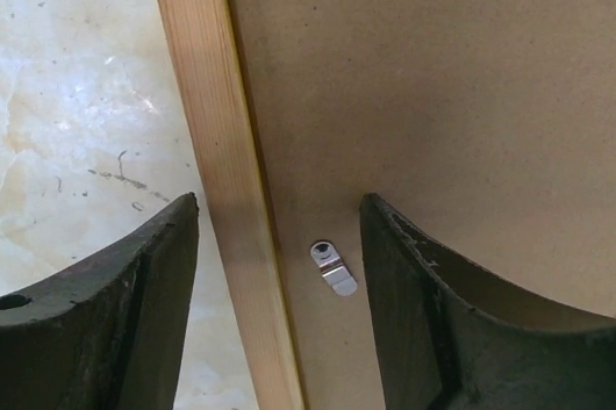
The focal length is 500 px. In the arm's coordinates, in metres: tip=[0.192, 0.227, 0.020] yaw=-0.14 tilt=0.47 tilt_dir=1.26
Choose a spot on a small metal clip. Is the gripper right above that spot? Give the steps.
Small metal clip: pixel (335, 273)
Spot straight below the gripper: (279, 202)
Offset right in the image ≈ 0.018 m
Offset up in the image ≈ -0.028 m
Image right, in the arm's axes = (cos(yaw), sin(yaw)) = (cos(-0.14), sin(-0.14)) = (0.990, -0.140)
Image up, in the arm's axes = (-sin(yaw), cos(yaw)) = (0.140, 0.990)
Move = offset right × image right + offset up × image up = 0.018 × (0.990, -0.140) + (-0.028) × (0.140, 0.990) = (0.014, -0.030) m
Goal = tip + move = (0.192, 0.227) + (0.014, -0.030) = (0.206, 0.197) m
Length of the move = √(0.014² + (-0.030)²) = 0.033 m
Lined up (within 0.02 m)? 0.033 ≥ 0.02, so no
